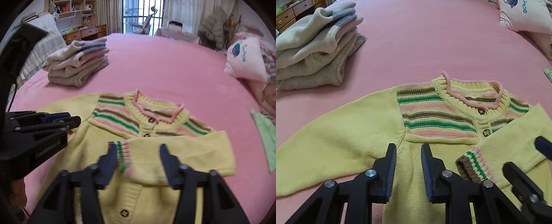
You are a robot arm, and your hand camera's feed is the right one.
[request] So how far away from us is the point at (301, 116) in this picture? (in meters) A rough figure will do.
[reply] 0.19m
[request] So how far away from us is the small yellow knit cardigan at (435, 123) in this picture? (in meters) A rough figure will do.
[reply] 0.19m
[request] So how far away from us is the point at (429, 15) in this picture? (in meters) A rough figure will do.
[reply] 0.47m
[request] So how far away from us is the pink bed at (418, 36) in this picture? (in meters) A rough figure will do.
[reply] 0.35m
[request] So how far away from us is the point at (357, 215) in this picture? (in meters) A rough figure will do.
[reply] 0.04m
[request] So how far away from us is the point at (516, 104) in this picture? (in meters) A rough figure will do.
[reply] 0.22m
